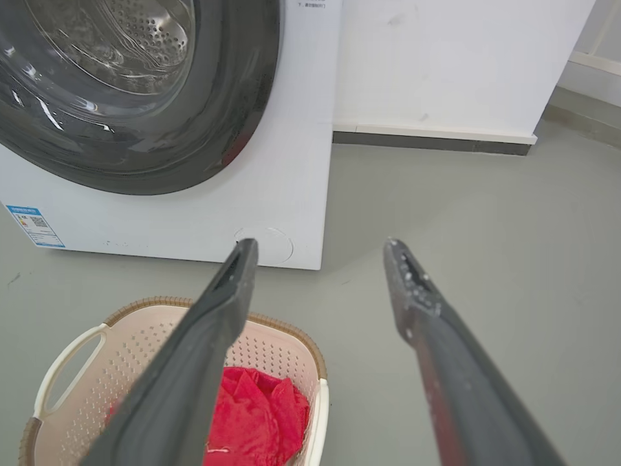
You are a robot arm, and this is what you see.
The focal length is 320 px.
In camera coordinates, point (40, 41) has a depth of 43 cm.
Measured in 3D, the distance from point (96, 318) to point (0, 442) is 22 cm.
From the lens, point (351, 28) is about 87 cm away.
